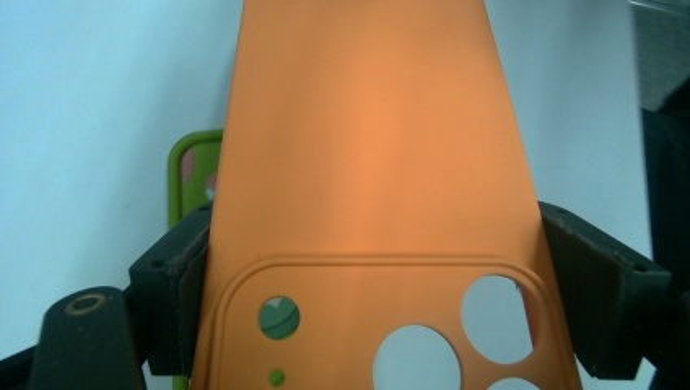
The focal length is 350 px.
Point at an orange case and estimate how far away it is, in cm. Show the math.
Pixel: (375, 208)
Edge pixels: (217, 195), (534, 195)
Size in the image = 534 - 217 = 317 px
True size ≈ 6.8 cm
Distance = focal length × true size / size in the image = 350 × 6.8 / 317 = 7.5 cm
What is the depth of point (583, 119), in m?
0.20
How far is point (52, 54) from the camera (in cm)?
18.8
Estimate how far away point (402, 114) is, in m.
0.08
